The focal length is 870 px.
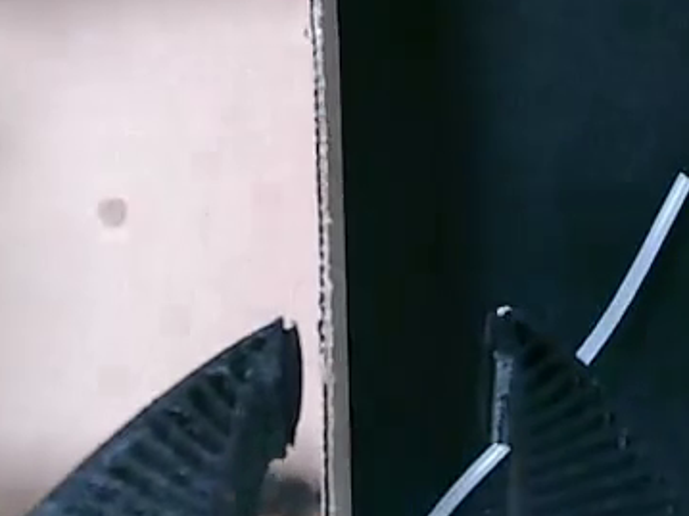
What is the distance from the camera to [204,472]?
101 mm

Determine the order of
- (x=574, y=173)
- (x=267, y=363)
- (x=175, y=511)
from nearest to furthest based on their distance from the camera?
(x=175, y=511) < (x=267, y=363) < (x=574, y=173)

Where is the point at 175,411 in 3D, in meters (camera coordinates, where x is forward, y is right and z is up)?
(0.112, -0.022, -0.020)

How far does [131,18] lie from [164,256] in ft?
0.173

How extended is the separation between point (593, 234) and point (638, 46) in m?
0.041

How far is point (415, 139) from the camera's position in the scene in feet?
0.612

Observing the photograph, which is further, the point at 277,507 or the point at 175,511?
the point at 277,507

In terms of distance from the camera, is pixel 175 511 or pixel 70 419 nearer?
pixel 175 511

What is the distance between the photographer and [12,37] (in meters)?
0.194

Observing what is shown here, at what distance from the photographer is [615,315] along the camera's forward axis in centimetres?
18.3

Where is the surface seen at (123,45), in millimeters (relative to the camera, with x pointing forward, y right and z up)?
(192, -48, 47)

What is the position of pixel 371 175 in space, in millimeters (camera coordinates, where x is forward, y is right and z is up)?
(188, 6, 18)

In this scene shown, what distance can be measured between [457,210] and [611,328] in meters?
0.041

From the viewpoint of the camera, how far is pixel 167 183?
0.625ft

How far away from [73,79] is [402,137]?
2.89 inches

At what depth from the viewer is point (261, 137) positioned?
0.618 feet

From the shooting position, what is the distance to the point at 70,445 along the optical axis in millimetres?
193

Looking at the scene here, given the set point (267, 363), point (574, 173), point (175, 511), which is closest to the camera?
point (175, 511)

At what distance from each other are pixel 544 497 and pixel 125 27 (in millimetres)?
141

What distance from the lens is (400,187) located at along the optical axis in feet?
0.613

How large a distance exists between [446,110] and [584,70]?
0.099 ft

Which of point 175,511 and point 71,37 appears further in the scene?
point 71,37

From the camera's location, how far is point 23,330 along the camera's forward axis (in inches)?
7.64
